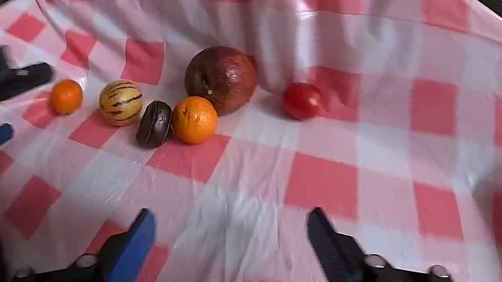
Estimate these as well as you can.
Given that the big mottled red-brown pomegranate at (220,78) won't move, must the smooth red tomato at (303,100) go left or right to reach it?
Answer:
left
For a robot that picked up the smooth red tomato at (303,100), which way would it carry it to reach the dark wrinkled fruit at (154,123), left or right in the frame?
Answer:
left
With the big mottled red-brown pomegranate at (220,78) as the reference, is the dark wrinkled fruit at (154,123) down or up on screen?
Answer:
down
